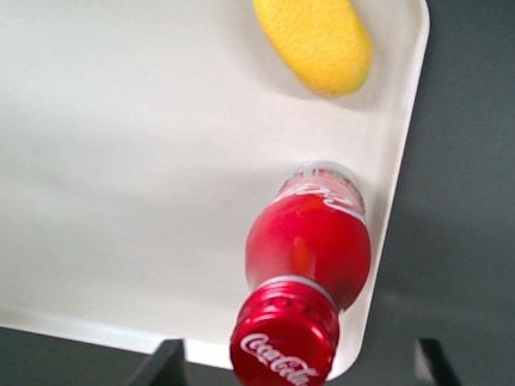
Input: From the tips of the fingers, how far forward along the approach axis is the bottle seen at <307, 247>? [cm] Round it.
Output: 1 centimeter.
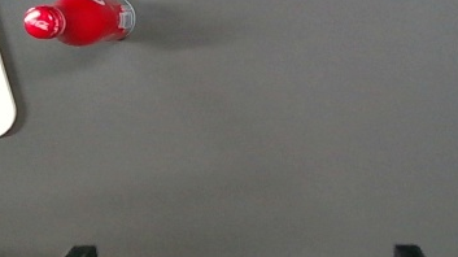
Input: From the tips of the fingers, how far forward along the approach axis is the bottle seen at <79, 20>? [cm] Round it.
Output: 32 centimeters.
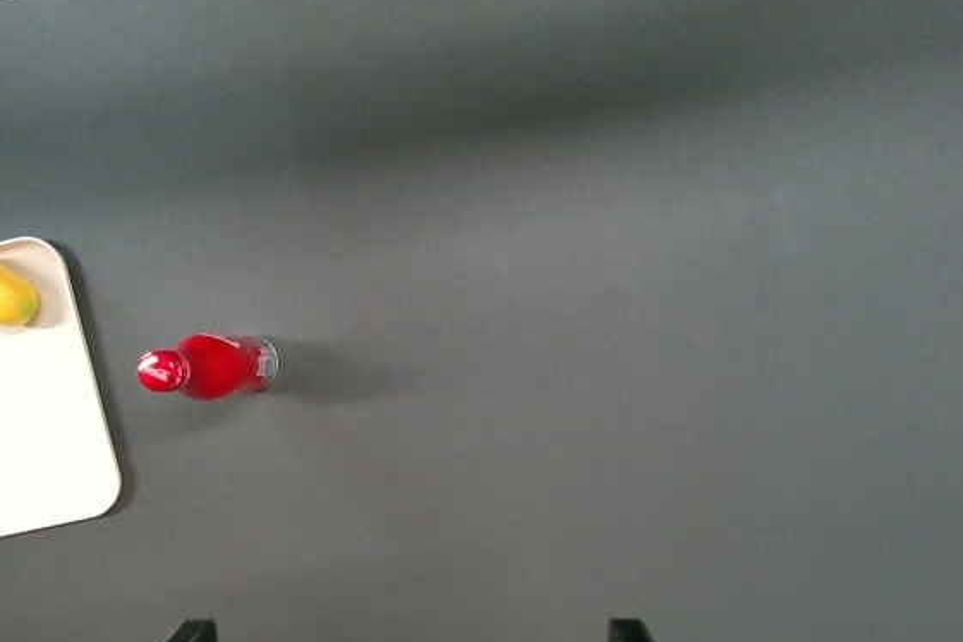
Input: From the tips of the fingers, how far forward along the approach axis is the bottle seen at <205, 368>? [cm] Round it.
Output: 33 centimeters.
